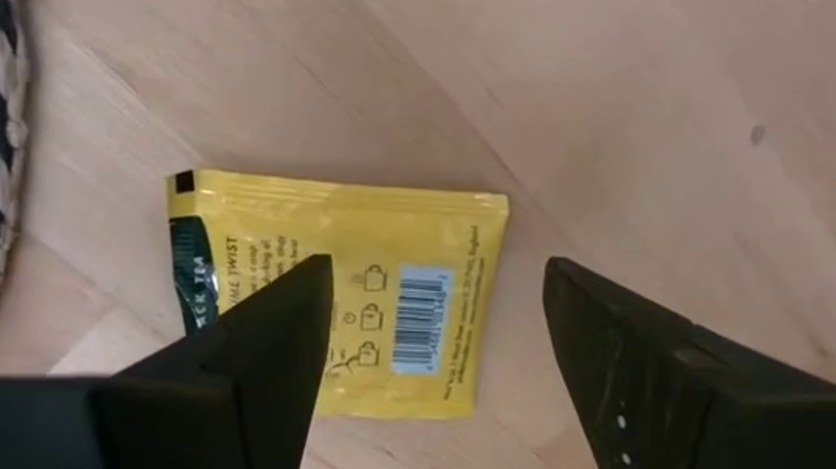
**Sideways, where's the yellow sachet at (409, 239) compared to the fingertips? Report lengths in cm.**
Roughly 0.6 cm to the left for the yellow sachet at (409, 239).

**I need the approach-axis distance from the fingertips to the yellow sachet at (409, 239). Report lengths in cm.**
Still 1.1 cm.

